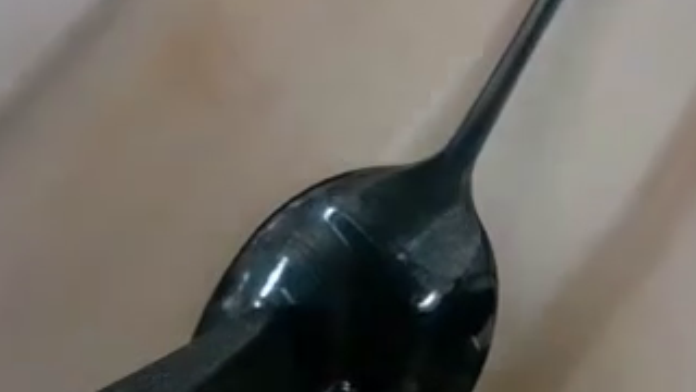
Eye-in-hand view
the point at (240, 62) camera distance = 12.3 centimeters
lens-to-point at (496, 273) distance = 12.4 centimeters
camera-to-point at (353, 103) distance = 12.5 centimeters
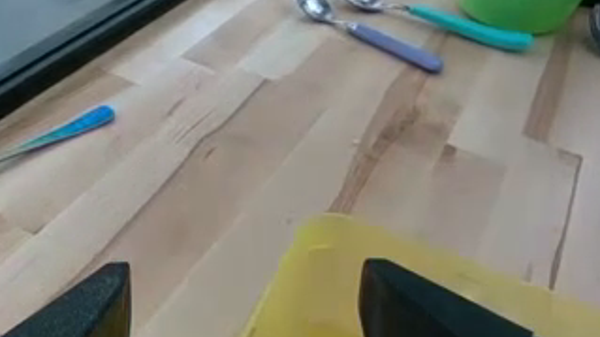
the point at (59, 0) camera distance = 249.0 centimeters
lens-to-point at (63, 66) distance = 45.1 centimeters
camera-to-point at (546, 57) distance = 59.0 centimeters
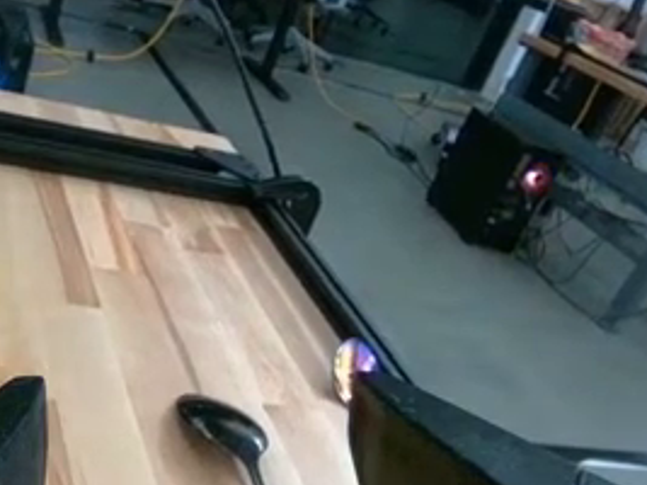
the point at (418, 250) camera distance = 351.1 centimeters
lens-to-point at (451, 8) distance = 553.4 centimeters
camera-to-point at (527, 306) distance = 340.6 centimeters
